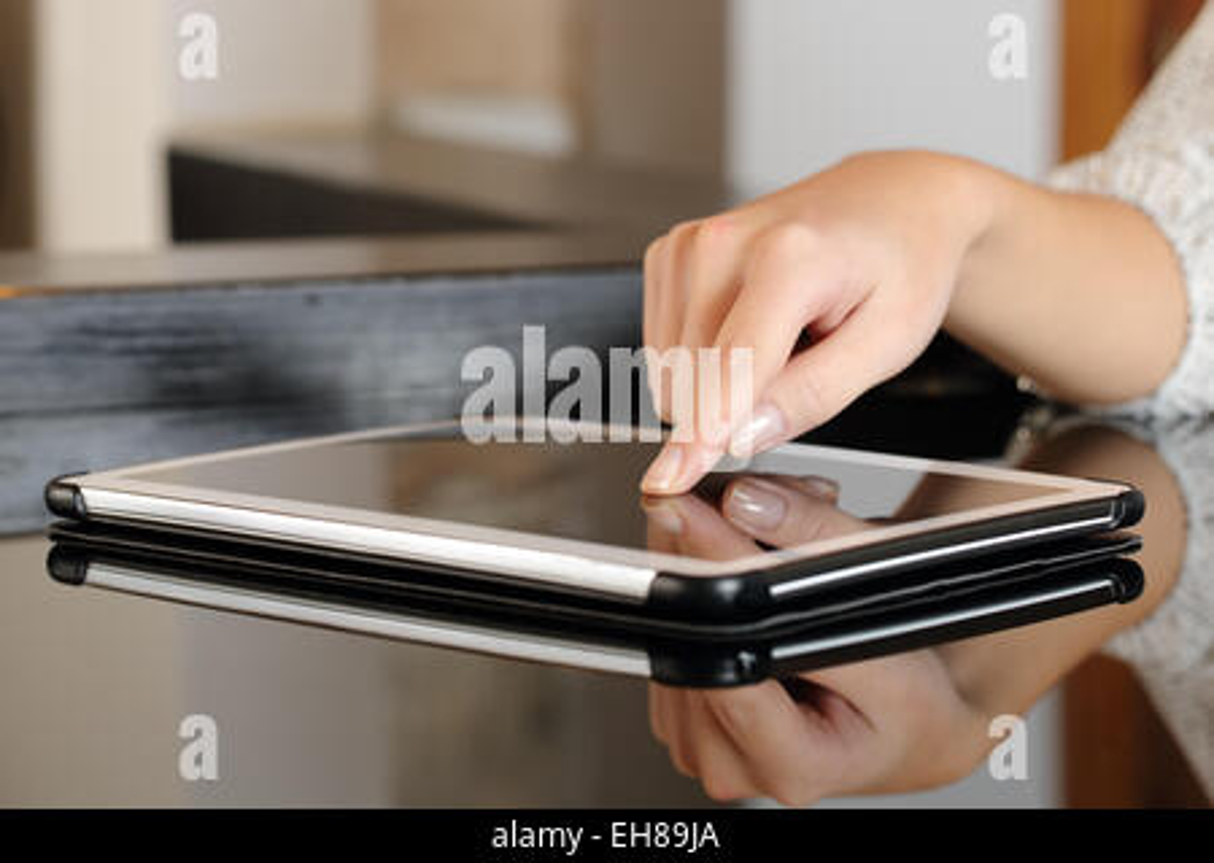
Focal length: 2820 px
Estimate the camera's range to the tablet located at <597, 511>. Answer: ~73.9 cm.
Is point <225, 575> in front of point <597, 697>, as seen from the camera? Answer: Nope.
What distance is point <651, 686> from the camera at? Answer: ~64.0 cm.
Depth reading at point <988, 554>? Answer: ~71.3 cm.
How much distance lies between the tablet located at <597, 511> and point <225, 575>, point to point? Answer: ~10.0 cm.
